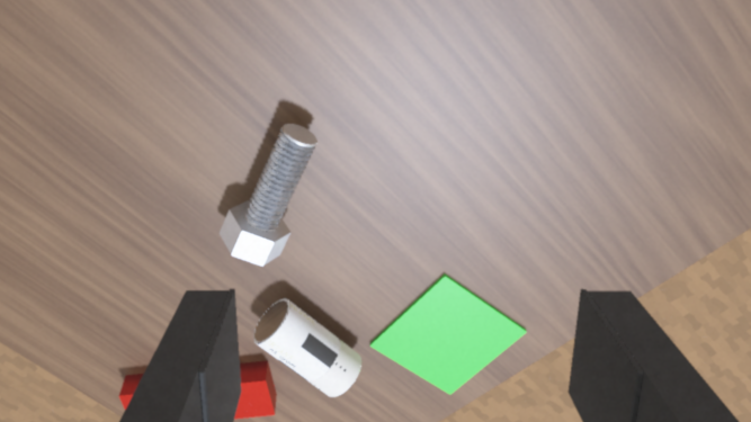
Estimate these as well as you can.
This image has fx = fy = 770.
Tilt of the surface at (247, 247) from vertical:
90°
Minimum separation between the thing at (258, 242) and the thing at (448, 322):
7.3 centimeters
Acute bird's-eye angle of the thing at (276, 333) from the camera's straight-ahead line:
39°
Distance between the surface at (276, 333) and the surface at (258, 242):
5.1 centimeters
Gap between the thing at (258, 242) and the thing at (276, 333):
2.9 centimeters
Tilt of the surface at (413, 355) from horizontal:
0°
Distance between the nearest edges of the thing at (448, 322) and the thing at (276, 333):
0.7 centimeters
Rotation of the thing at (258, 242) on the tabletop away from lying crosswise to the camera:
64°
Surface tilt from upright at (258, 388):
90°
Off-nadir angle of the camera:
32°
